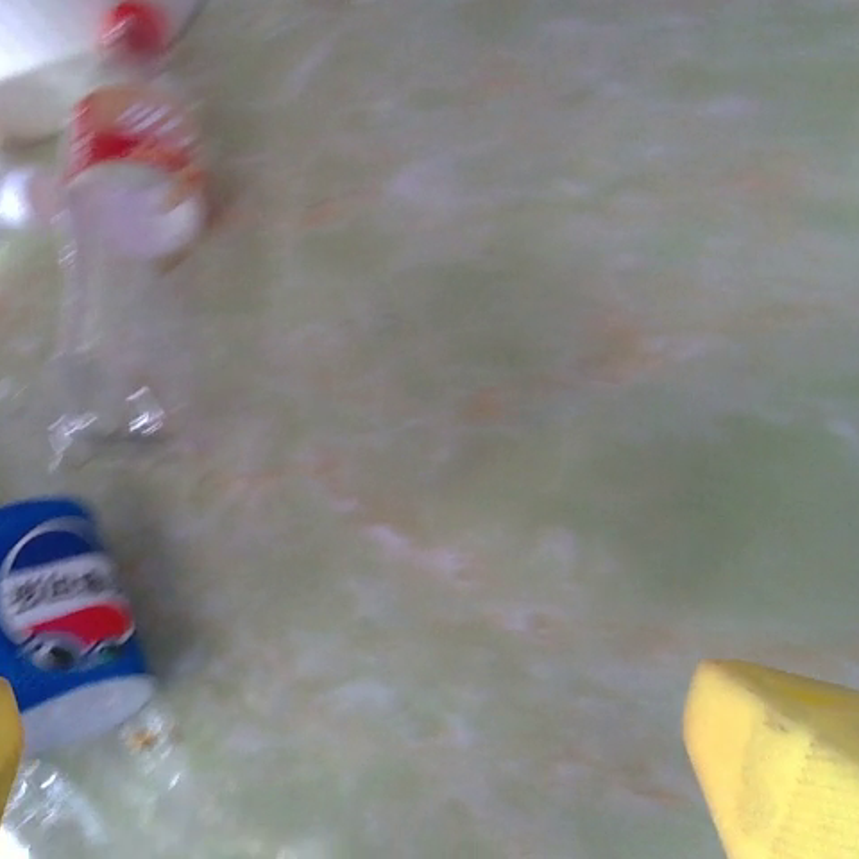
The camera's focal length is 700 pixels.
Input: In gripper-forward terms, how far away is the blue-labelled bottle at pixel column 47, row 609 from the tips (cm)? Round it. Say it as you would aloud.
Output: Twelve centimetres.
Input: Tell me whether the blue-labelled bottle at pixel column 47, row 609 sits left of the fingers. (Y/N)
Output: Y.
